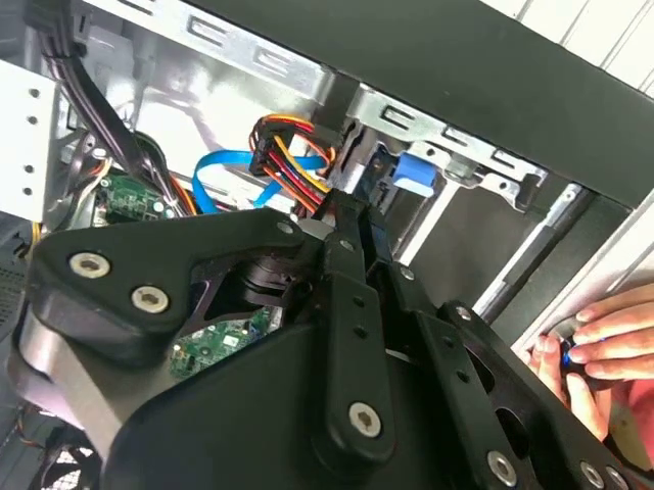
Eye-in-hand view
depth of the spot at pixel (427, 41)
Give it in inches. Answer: 5.0 in.
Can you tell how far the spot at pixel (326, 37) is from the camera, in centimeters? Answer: 12.7 cm.
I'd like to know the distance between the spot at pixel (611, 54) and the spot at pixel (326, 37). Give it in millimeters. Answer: 282 mm.
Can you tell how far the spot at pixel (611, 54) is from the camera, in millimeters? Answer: 297 mm.
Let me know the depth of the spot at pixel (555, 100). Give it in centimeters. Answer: 13.8 cm.
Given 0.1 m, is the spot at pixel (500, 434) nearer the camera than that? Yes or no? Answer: Yes.
